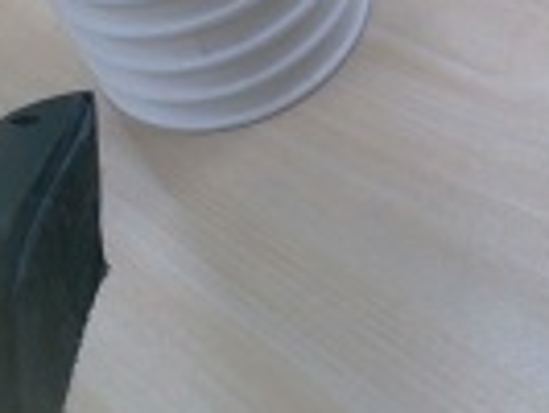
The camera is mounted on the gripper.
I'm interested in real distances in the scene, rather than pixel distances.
| d(the spot at (257, 204), the spot at (381, 22)) | 0.065m |
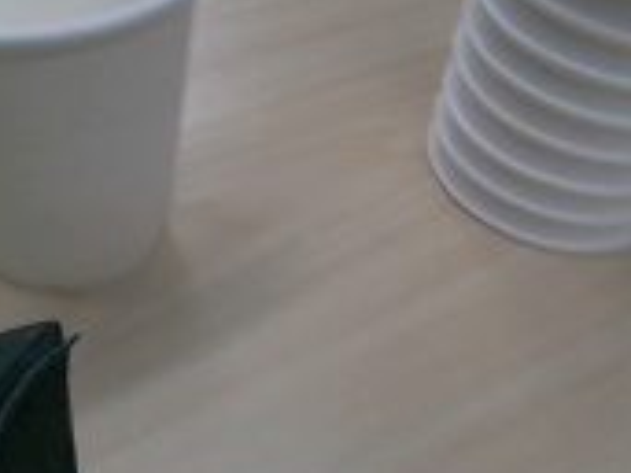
| d(the spot at (38, 53), the spot at (64, 319)) | 0.085m |
